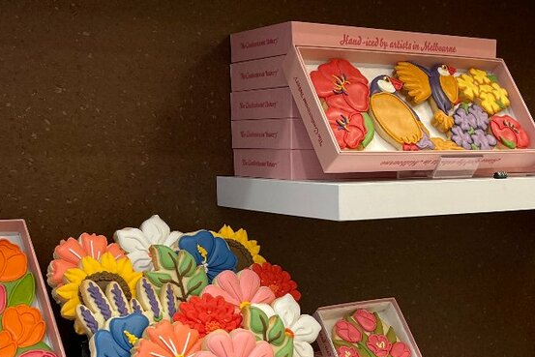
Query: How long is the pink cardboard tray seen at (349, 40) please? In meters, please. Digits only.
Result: 0.29
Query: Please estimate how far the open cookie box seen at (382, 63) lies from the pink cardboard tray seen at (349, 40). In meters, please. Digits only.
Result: 0.06
